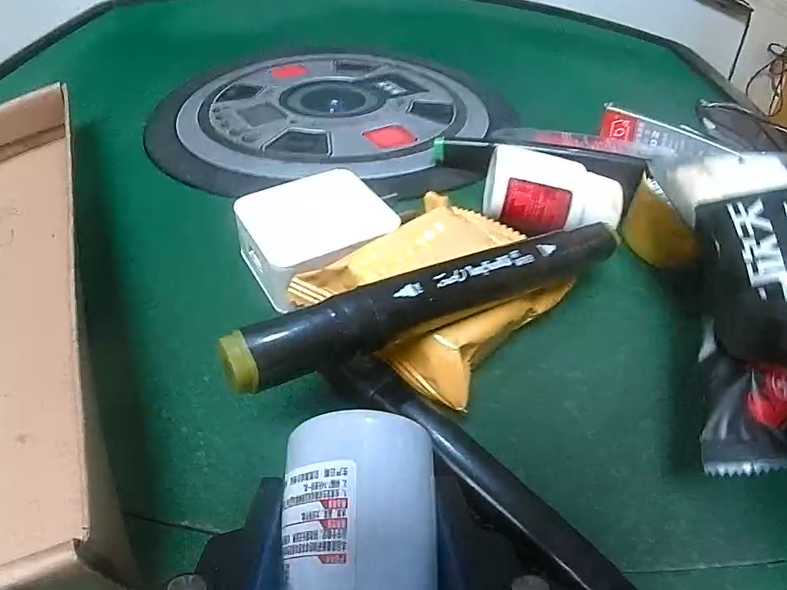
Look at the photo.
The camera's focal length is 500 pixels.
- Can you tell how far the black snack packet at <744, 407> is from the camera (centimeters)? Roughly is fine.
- 11 cm
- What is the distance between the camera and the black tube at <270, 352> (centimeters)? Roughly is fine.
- 11 cm
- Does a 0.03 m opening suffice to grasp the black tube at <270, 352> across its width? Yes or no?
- yes
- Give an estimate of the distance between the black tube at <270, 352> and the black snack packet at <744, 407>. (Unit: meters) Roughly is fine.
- 0.13 m
